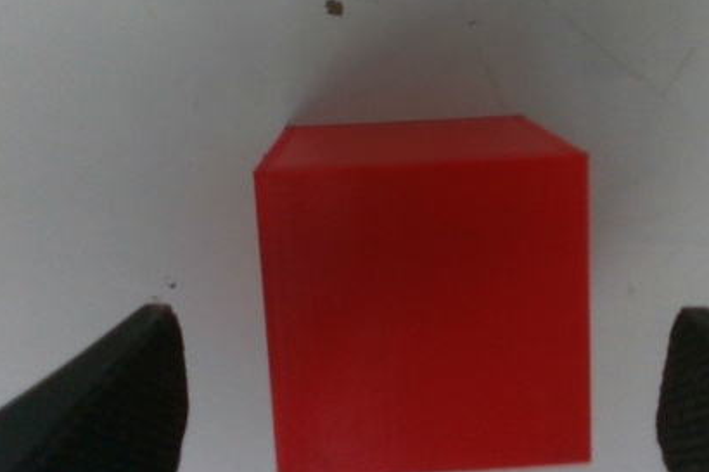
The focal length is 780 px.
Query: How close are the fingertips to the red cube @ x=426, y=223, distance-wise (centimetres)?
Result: 2.3 cm.
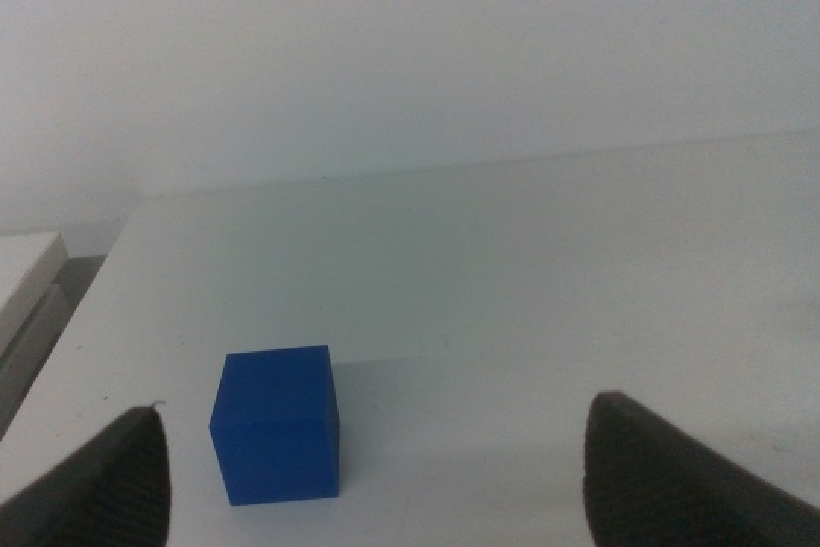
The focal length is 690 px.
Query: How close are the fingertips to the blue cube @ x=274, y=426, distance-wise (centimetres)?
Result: 17.5 cm.
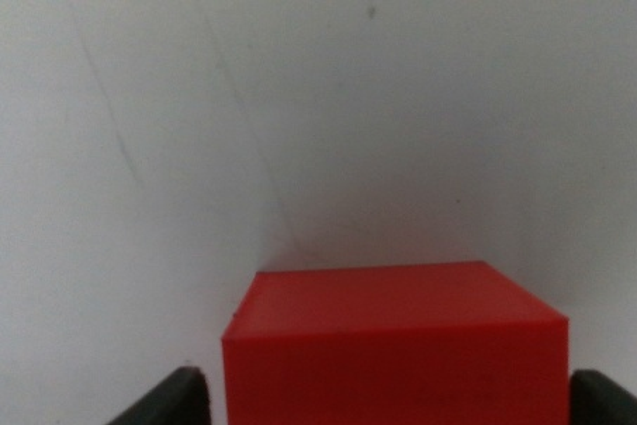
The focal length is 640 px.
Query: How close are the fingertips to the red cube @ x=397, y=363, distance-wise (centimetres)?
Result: 2.8 cm.
